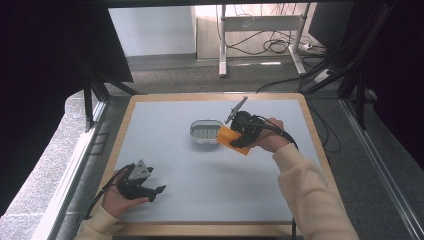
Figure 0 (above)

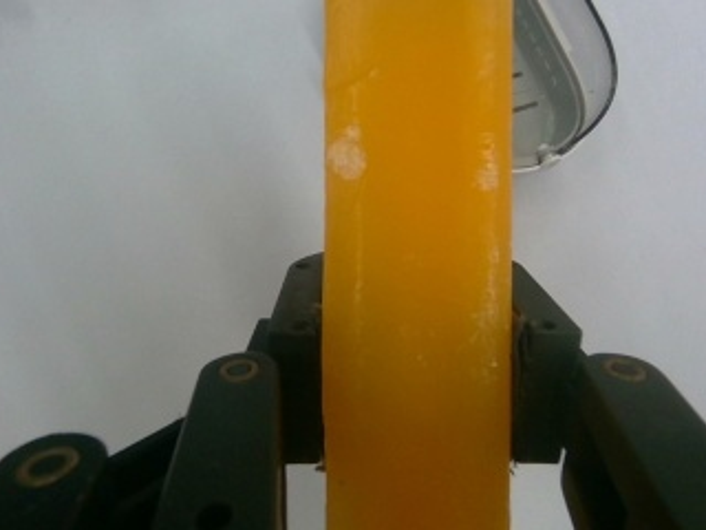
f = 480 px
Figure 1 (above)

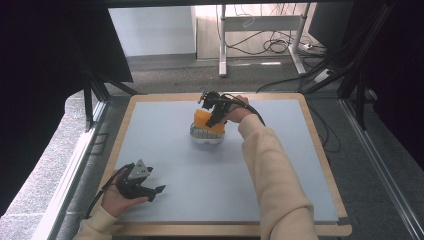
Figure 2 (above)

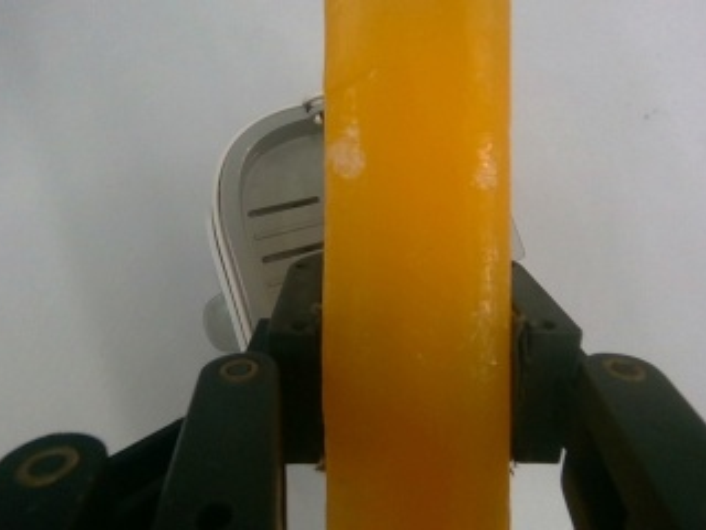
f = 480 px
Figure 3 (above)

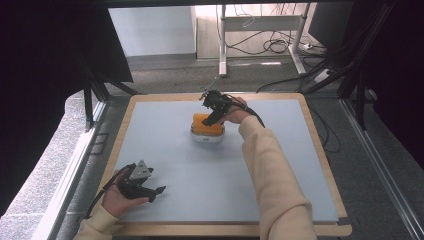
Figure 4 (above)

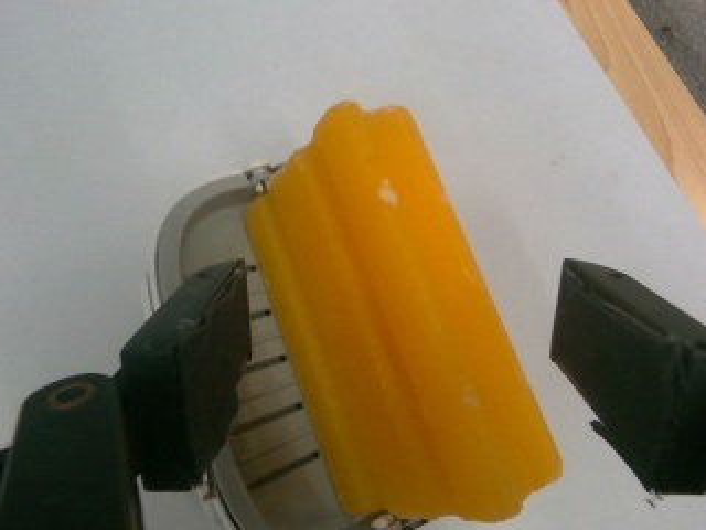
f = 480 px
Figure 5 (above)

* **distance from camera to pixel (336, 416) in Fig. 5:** 14.4cm
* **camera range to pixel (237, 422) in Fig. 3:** 6.0cm
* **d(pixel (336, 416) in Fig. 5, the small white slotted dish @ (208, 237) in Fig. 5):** 7.8cm
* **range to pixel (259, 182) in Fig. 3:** 15.9cm
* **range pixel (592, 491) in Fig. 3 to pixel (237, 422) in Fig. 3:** 4.9cm
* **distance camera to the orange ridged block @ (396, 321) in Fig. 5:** 12.7cm
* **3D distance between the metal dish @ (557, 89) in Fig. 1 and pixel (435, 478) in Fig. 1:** 19.2cm
